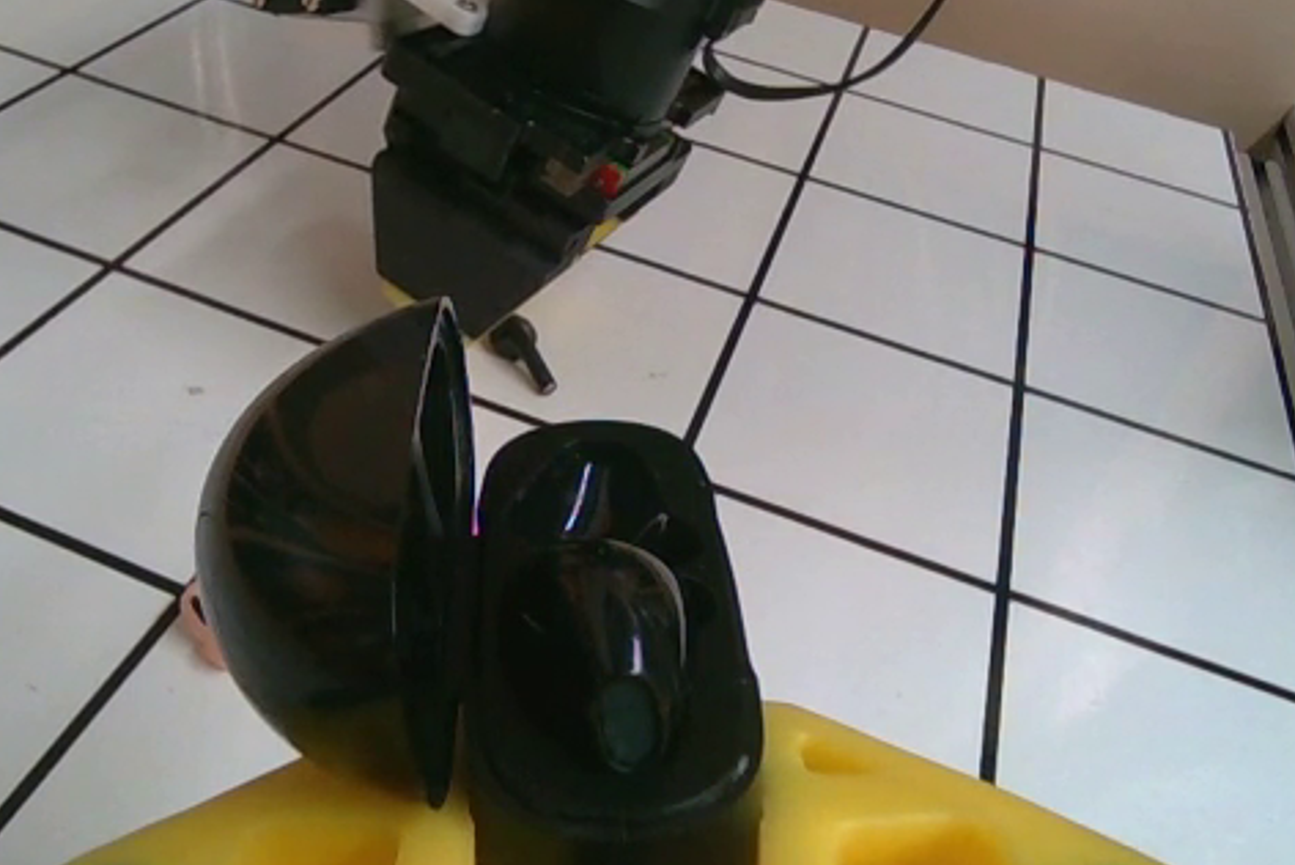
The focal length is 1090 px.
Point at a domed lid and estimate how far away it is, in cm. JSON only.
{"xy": [336, 514], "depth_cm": 6.6}
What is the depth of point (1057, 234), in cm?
47.3
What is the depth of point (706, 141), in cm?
48.9
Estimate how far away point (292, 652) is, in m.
0.063
